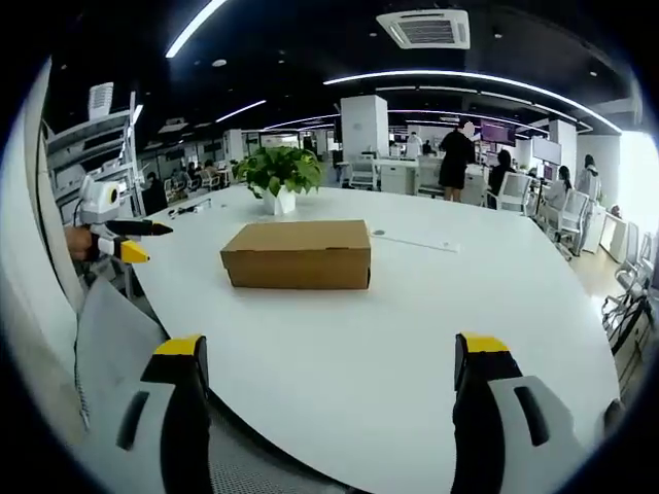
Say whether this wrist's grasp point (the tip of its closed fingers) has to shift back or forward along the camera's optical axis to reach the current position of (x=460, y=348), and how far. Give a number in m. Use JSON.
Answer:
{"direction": "back", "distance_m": 0.044}

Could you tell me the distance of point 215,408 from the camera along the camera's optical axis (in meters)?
0.192

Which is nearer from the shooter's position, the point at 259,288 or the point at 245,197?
the point at 259,288

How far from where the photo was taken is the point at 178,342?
0.081 metres

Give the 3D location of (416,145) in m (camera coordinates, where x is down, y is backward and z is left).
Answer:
(-2.642, -5.123, -2.341)

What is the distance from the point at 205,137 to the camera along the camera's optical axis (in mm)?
5399

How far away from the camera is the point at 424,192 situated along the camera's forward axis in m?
2.974

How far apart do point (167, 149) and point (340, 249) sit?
278.19 inches

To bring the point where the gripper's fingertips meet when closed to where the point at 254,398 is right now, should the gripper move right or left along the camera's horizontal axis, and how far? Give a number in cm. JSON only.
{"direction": "left", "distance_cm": 10.7}

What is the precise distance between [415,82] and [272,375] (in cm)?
570.5

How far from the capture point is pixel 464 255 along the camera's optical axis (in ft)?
1.652

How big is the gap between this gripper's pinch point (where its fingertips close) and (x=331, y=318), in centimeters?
23.3

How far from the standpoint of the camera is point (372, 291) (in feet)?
1.341

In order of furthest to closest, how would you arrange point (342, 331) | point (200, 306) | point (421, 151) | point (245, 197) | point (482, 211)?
point (421, 151), point (245, 197), point (482, 211), point (200, 306), point (342, 331)

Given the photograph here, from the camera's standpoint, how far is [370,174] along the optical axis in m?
3.358

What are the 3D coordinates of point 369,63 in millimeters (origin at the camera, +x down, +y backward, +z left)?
(-3322, -2934, -723)

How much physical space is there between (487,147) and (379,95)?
367.3cm

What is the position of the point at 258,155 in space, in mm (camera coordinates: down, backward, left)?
(-328, -739, 266)

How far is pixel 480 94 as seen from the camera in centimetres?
321.9

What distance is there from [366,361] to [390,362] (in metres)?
0.034

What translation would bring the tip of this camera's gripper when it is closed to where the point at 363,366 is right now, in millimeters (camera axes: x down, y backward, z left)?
(112, -129, -35)

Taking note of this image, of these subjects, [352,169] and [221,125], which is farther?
[221,125]

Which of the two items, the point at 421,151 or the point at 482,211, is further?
the point at 421,151

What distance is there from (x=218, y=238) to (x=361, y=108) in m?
5.679

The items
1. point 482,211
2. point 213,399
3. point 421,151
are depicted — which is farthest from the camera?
point 421,151

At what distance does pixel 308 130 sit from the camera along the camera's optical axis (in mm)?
5607

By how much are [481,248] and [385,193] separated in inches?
28.57
